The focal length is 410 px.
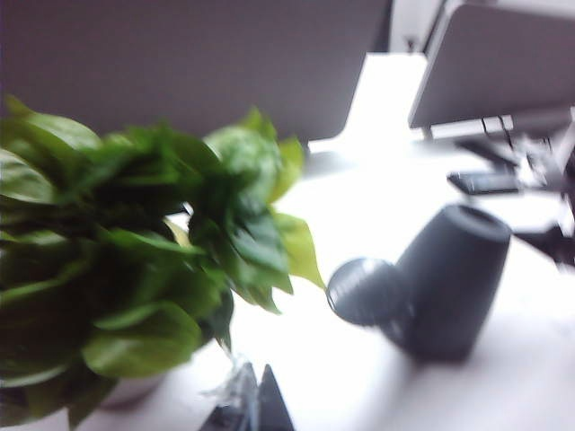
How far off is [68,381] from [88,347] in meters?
0.031

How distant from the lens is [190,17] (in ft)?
1.982

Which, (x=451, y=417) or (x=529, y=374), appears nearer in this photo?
(x=451, y=417)

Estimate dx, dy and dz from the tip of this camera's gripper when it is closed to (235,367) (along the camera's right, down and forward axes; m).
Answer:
(-0.053, 0.122, 0.337)

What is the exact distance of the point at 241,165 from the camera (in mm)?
270

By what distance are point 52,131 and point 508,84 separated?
3.885 ft

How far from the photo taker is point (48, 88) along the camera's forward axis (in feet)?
1.852

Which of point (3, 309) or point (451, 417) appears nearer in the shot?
point (3, 309)

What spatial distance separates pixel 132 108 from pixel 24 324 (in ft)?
1.650

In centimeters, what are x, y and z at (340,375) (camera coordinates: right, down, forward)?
(5.0, 17.5, 45.0)

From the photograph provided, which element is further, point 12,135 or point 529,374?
point 529,374

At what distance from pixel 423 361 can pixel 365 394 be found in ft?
0.303

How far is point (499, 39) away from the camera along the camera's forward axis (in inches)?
38.75

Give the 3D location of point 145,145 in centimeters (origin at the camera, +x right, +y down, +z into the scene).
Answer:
(-8.9, -4.2, 24.3)

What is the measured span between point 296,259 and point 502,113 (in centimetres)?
116.2

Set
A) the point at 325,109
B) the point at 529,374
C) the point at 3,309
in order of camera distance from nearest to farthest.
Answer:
the point at 3,309
the point at 529,374
the point at 325,109

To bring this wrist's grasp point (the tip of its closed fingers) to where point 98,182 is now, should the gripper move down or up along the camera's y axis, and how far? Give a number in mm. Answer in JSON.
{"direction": "up", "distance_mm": 57}

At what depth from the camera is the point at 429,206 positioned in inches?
31.01

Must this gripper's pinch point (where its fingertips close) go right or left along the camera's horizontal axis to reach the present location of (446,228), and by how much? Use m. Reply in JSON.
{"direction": "right", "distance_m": 0.169}

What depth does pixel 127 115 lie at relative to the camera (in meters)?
0.640

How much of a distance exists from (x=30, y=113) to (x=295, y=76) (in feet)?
1.852

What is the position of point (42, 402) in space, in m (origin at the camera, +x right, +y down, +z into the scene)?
(-0.136, 0.101, 0.220)

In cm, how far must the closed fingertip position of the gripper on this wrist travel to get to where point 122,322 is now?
13.3

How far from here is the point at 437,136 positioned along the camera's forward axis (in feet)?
3.592

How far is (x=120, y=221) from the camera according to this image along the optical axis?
0.231 m

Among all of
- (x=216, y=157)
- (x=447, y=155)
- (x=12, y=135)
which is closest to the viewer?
(x=12, y=135)

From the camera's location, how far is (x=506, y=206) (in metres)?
0.834
